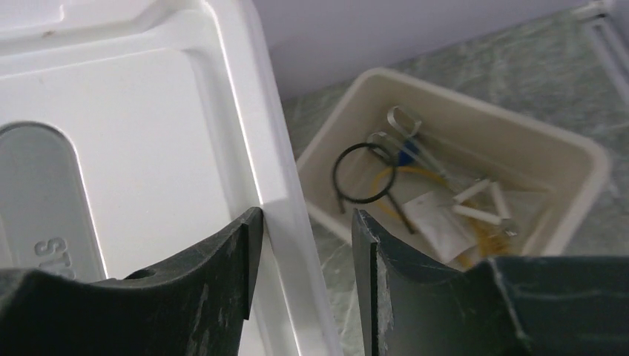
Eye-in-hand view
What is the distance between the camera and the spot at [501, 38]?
53.8cm
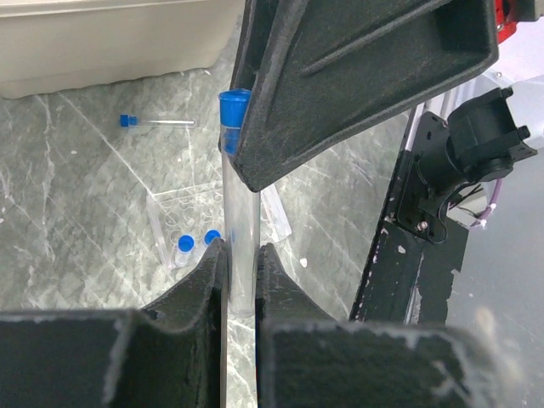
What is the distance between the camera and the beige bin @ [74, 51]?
33.1cm
